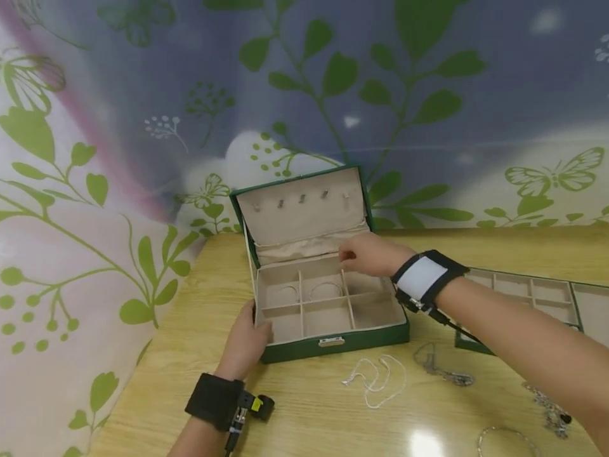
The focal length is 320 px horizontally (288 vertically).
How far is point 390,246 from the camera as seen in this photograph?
422 millimetres

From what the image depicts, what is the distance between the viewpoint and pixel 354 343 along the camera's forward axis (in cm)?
48.5

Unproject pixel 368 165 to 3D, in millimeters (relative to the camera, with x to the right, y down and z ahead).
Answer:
(109, -120, 552)

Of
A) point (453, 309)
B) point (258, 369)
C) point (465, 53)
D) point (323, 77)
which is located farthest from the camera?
point (258, 369)

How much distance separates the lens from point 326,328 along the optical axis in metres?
0.535

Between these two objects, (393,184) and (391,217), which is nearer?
(393,184)

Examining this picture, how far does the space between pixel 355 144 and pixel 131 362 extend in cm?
54.5

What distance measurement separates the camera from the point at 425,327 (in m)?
0.486

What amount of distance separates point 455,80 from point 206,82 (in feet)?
1.127

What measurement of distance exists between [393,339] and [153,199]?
20.45 inches

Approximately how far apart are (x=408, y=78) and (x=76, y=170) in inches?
19.72

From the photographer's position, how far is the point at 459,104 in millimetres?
437

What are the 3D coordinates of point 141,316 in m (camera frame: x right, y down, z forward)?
(-0.272, 0.165, 0.531)

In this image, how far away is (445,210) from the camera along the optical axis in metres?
0.585

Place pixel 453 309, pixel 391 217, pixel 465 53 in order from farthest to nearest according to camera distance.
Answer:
pixel 391 217
pixel 465 53
pixel 453 309

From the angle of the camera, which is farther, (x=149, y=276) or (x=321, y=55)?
(x=149, y=276)

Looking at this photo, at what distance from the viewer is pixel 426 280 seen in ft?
1.171

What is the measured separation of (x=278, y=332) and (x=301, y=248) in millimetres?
168

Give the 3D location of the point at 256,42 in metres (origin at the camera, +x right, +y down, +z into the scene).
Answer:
(-0.063, -0.275, 0.423)

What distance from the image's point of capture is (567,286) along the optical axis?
1.603 feet

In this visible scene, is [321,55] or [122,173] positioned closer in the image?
[321,55]

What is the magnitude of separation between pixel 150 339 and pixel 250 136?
43.6 cm

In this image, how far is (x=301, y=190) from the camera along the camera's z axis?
0.555 meters
